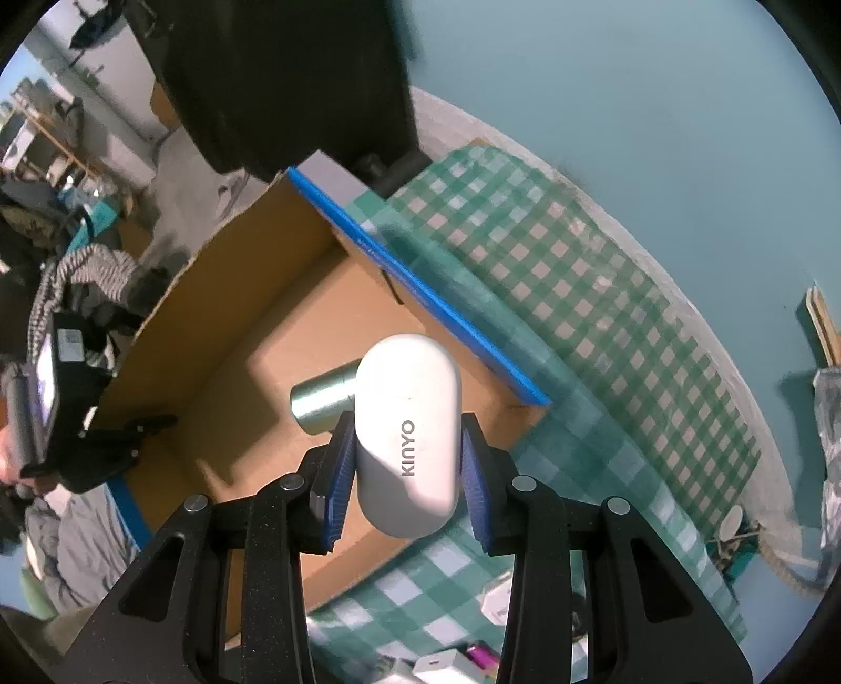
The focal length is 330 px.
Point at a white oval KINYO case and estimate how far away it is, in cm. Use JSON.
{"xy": [407, 378], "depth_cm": 10.0}
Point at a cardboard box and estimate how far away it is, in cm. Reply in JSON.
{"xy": [269, 307], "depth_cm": 29.2}
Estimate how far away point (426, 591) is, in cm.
22.1
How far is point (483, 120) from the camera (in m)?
0.643
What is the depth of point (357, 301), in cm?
28.2
